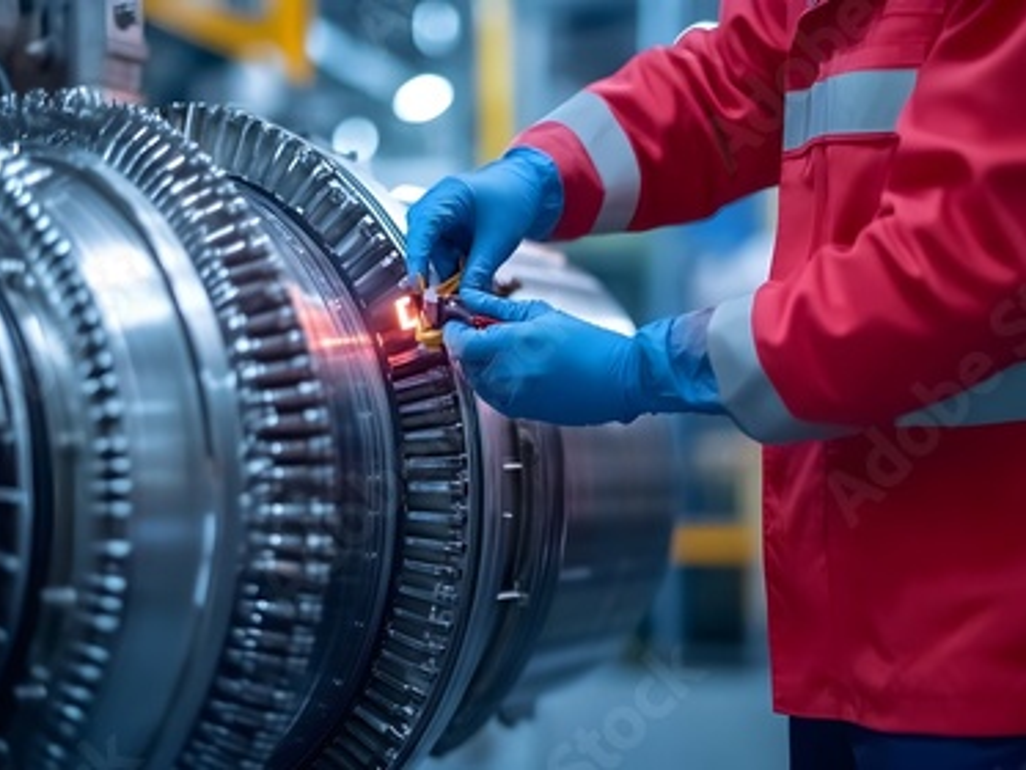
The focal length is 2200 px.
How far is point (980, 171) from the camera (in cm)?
151.8
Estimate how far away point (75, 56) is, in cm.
200.8
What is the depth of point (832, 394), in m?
1.557
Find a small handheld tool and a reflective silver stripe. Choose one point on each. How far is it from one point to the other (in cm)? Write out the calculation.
Small handheld tool: at (441, 312), depth: about 170.7 cm
Reflective silver stripe: at (752, 380), depth: about 157.5 cm
Gap in the image plane: about 23.0 cm
Depth gap = 170.7 - 157.5 = 13.2 cm
Total distance = sqrt(gap in the image plane^2 + depth gap^2) = sqrt(23.0^2 + 13.2^2) = 26.5 cm
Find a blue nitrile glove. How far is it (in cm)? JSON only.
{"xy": [581, 364], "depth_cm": 164.1}
